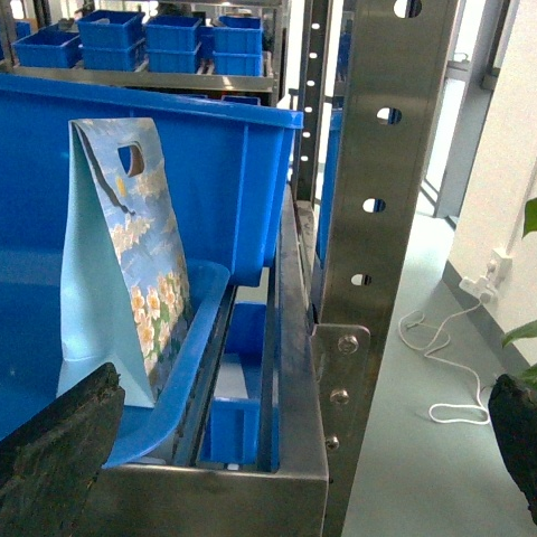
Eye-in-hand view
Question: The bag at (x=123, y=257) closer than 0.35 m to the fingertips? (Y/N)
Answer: Y

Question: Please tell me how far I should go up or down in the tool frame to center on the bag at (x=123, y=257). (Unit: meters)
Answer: 0.034 m down

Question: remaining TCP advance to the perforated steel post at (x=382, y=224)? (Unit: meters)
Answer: 0.164 m

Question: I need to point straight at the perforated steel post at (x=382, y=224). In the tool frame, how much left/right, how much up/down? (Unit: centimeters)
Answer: 5.4 cm to the right / 3.2 cm down

